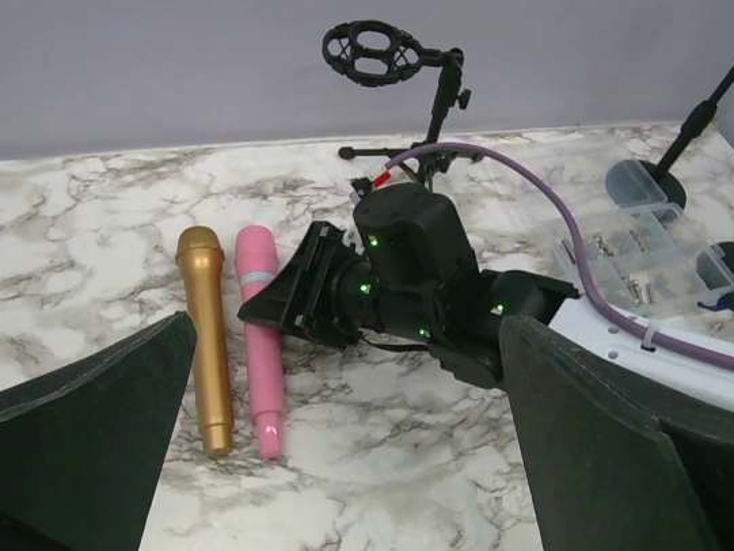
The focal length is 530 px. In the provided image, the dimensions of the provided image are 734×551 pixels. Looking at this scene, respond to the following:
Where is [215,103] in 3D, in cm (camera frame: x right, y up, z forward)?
(-18.5, 20.9, 64.2)

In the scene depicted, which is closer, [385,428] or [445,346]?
[445,346]

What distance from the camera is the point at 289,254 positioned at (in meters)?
0.602

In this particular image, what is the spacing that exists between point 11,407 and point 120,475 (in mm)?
30

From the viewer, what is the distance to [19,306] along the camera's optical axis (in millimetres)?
528

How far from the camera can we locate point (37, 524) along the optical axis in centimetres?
8.1

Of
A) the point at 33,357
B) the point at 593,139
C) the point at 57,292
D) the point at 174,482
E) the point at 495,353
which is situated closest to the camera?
the point at 495,353

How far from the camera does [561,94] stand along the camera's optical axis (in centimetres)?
74.4

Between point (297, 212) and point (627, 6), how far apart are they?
48.4cm

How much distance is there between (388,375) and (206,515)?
20.4 cm

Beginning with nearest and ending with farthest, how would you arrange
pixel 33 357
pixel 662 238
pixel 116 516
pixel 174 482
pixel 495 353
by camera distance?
pixel 116 516, pixel 495 353, pixel 174 482, pixel 33 357, pixel 662 238

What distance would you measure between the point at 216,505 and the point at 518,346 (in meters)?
0.394

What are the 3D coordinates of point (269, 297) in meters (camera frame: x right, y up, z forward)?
(-0.088, -0.020, 0.483)

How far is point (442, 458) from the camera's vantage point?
491 mm

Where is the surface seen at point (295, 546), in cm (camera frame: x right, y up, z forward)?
(-5.9, -22.1, 43.6)

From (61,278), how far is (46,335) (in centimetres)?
6.6

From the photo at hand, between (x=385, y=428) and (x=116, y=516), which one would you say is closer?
(x=116, y=516)

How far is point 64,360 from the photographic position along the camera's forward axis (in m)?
0.501

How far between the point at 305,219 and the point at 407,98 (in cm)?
21.8

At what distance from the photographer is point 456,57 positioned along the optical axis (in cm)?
52.5

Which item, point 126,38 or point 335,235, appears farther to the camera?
point 126,38

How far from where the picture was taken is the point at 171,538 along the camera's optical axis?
429 millimetres

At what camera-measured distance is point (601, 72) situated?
28.61 inches
